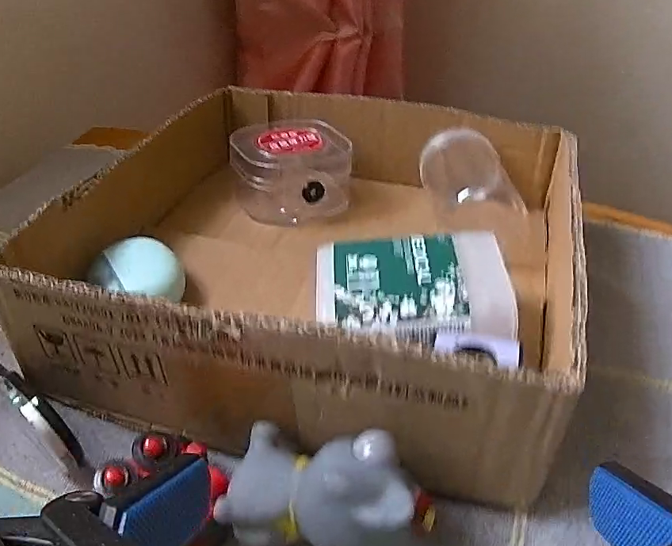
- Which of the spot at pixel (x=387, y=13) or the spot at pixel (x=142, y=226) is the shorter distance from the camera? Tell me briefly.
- Looks like the spot at pixel (x=142, y=226).
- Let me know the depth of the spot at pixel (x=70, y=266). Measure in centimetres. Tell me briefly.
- Somewhere near 29 cm.
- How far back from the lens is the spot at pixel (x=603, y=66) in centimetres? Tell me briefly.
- Estimated at 91 cm.
